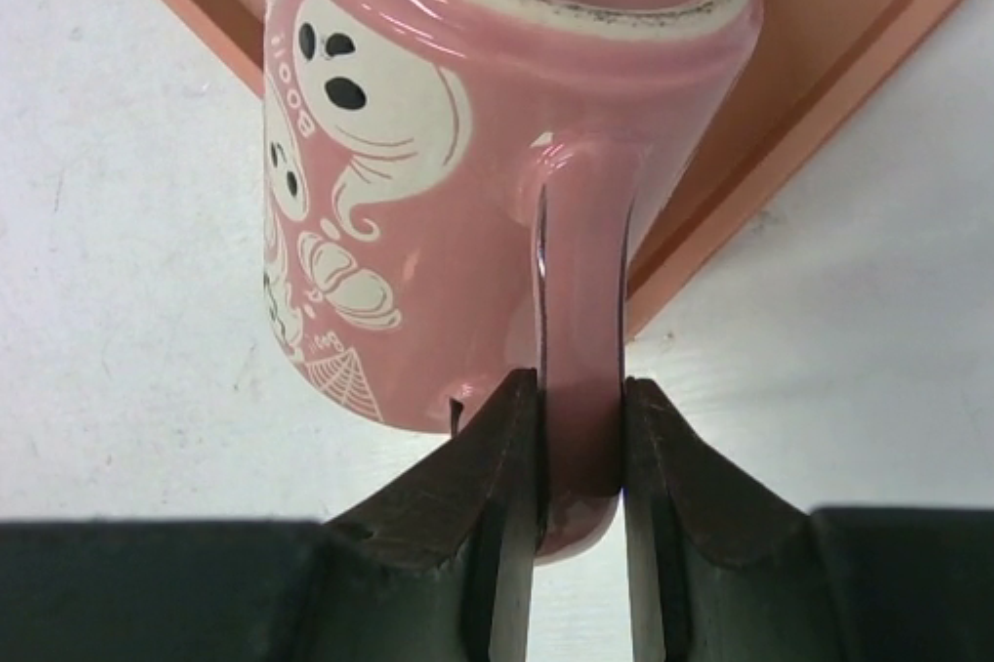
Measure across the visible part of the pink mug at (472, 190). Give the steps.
True span ~ 7.4 cm
Edges: (268, 189), (670, 192)
Span in pixels = sqrt((670 - 268)**2 + (192 - 189)**2) = 402 px
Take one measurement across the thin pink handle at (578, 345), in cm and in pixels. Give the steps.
True span ~ 7.0 cm
Edges: (567, 555), (590, 141)
Span in pixels = sqrt((590 - 567)**2 + (555 - 141)**2) = 415 px
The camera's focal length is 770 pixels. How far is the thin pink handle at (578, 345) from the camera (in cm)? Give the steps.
Depth = focal length * true span / span in pixels = 770 * 7.0 / 415 = 13.0 cm
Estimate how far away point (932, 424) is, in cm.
25.0
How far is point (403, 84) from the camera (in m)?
0.11
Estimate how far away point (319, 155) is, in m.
0.13
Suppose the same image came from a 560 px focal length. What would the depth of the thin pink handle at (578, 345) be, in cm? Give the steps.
Depth = focal length * true span / span in pixels = 560 * 7.0 / 415 = 9.4 cm
